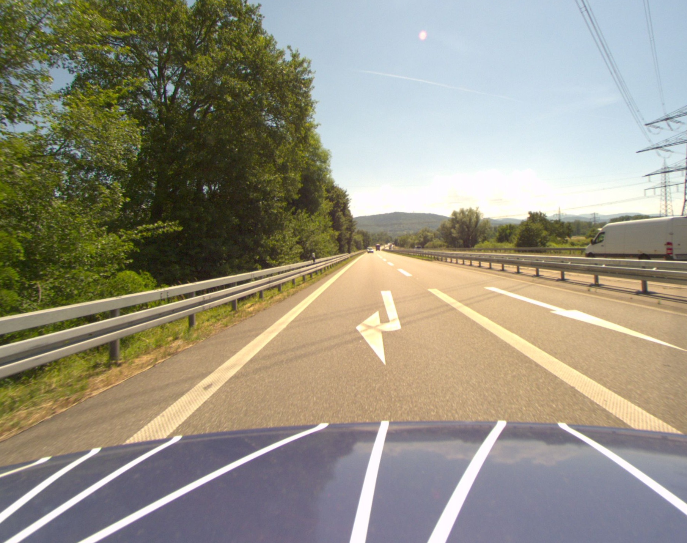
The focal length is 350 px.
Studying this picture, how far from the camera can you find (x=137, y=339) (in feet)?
18.3

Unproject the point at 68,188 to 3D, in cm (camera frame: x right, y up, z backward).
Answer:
(-545, 168, -757)

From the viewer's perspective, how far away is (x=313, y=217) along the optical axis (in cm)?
3240

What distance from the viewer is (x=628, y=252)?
17144 millimetres

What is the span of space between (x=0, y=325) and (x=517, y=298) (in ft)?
36.0

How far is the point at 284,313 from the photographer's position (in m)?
9.30

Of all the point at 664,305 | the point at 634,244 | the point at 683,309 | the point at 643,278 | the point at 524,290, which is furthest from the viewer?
the point at 634,244

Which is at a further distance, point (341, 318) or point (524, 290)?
point (524, 290)

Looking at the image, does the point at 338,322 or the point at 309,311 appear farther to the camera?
the point at 309,311

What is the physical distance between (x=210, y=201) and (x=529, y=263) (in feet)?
52.8

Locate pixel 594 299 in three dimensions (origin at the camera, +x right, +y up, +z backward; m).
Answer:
(6.96, -0.80, -8.86)

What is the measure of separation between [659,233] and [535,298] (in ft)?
38.2

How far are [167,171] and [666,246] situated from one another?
72.9 feet

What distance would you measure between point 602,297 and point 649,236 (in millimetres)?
10735

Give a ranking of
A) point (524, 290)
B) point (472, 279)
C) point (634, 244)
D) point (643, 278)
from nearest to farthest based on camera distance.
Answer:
point (643, 278), point (524, 290), point (472, 279), point (634, 244)

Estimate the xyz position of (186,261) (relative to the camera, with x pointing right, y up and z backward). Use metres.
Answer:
(-6.25, 0.44, -14.84)

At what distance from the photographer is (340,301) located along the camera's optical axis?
428 inches

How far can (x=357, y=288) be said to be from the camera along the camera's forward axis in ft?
46.1

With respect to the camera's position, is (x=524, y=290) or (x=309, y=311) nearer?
(x=309, y=311)

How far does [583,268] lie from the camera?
11.6 metres

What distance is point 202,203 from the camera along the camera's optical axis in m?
18.0

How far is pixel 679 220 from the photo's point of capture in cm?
1402

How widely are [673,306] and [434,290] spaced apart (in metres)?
6.69
